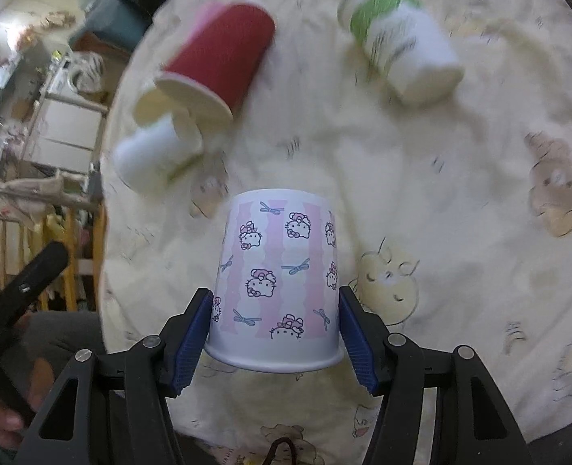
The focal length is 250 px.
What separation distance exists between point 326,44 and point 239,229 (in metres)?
0.20

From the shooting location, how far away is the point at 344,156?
16.7 cm

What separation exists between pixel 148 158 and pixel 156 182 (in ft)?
0.11

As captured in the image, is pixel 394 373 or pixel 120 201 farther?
pixel 120 201

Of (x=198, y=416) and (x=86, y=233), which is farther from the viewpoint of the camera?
(x=86, y=233)

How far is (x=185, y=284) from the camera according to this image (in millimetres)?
209

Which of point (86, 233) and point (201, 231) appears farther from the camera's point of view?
point (86, 233)

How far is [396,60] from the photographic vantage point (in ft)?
0.37

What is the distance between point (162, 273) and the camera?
0.24 m

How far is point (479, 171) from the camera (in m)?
0.12

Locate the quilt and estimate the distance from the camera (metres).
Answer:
(426, 162), 0.139 metres

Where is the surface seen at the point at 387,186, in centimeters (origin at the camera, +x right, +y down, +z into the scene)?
(6.5, -2.9, 14.9)

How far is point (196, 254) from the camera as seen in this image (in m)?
0.22

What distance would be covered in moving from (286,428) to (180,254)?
0.627ft

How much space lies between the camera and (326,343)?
0.09 m

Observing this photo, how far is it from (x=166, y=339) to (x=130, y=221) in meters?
0.25

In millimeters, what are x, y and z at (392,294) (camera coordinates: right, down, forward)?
(61, 36, 131)

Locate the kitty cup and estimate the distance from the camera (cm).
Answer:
(277, 280), 9.5 cm

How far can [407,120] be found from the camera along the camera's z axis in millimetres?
145
